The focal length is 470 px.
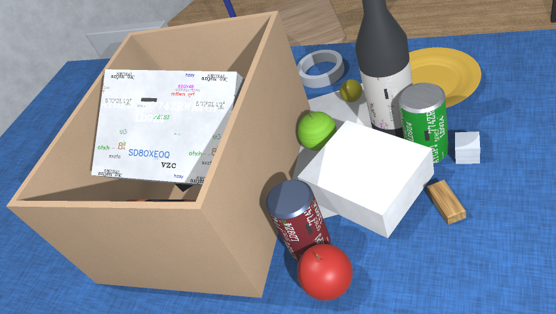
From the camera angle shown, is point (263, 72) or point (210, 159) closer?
point (210, 159)

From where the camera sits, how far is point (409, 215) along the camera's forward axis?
70.4 cm

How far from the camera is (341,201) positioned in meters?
0.700

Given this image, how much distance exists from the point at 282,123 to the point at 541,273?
426 millimetres

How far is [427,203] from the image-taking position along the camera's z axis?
710 millimetres

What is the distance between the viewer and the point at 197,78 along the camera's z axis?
2.245 feet

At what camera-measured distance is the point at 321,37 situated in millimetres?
1768

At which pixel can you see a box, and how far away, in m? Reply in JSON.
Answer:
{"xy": [368, 176], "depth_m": 0.698}

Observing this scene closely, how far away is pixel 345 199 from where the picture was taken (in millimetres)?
688

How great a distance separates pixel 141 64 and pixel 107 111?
0.222 metres

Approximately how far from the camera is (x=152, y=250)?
2.112ft

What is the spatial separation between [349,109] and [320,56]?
7.00 inches

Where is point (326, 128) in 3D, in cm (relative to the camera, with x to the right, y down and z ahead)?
(8.3, -4.8, 80.5)

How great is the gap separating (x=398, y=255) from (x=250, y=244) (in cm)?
20.9

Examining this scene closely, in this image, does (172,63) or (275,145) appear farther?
(172,63)

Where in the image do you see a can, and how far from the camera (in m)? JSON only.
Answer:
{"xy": [297, 216], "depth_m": 0.616}

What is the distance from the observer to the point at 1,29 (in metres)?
2.501

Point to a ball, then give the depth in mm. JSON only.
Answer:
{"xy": [351, 90], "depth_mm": 878}

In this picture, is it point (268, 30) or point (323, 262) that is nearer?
point (323, 262)

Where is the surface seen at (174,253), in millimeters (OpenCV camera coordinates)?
(-138, 129, 634)
